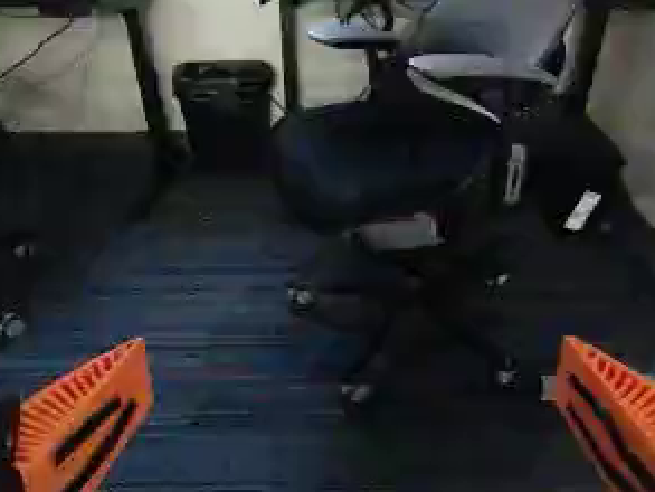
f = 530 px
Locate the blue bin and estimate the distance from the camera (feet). There isn't a blue bin in this view.
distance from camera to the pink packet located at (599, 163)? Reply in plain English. This photo doesn't show any pink packet.
